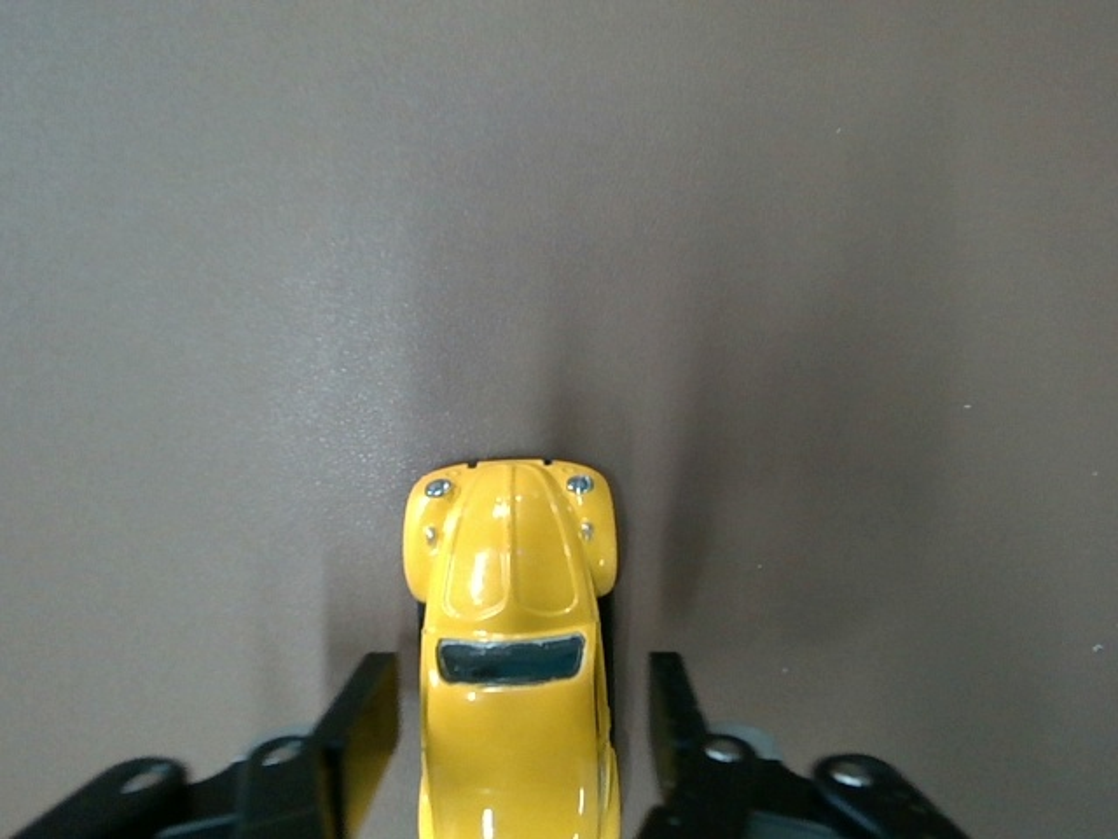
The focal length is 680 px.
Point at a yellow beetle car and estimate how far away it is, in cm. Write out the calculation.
Location: (510, 540)
Edges: (422, 650), (604, 648)
Size in the image = √((604 − 422)² + (650 − 648)²) = 182 px
Physical size ≈ 3.8 cm
Distance from the camera = focal length × physical size / size in the image = 680 × 3.8 / 182 = 14.2 cm
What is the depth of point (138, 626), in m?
0.163
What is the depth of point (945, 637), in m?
0.171
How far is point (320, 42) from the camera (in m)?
0.158
